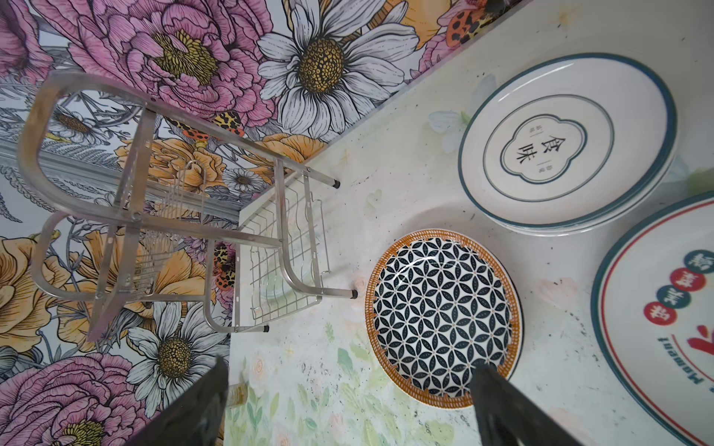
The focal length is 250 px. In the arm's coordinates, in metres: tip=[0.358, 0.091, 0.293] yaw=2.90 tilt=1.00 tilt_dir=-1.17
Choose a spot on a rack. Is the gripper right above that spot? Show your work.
Rack: pixel (283, 216)
Going straight down, the gripper lands at: (505, 333)
Gap right in the image ≈ -0.268 m
Gap up in the image ≈ 0.161 m
Image right, in the arm's axes = (cos(yaw), sin(yaw)) = (cos(2.90), sin(2.90)) = (-0.971, 0.239)
Image up, in the arm's axes = (-sin(yaw), cos(yaw)) = (-0.239, -0.971)
Move = gap right × image right + gap up × image up = -0.268 × (-0.971, 0.239) + 0.161 × (-0.239, -0.971) = (0.222, -0.220) m
Target = tip + move = (0.358, 0.091) + (0.222, -0.220) = (0.580, -0.129) m
Distance to move = √(0.222² + (-0.220)²) = 0.313 m
Lined up (within 0.02 m)? 0.313 ≥ 0.02, so no
